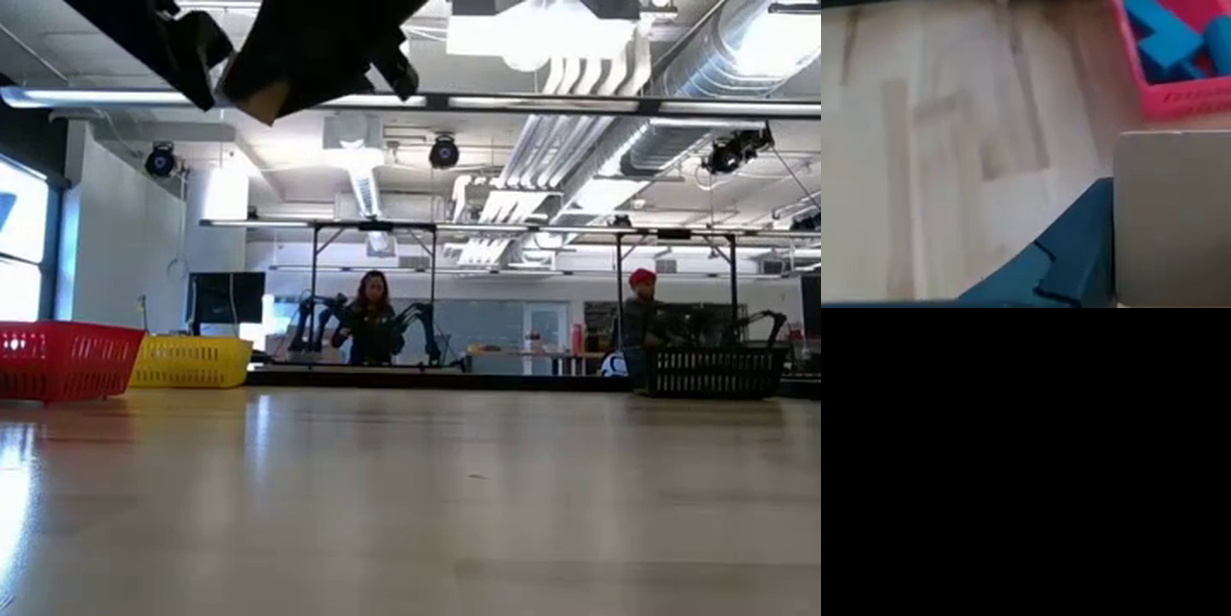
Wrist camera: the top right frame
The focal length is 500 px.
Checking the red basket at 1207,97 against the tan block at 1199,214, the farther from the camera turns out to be the red basket.
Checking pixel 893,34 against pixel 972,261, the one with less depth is pixel 972,261.
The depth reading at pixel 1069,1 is 41.3cm.
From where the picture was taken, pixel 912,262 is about 31.1cm away.
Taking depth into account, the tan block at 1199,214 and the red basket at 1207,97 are 25.8cm apart.
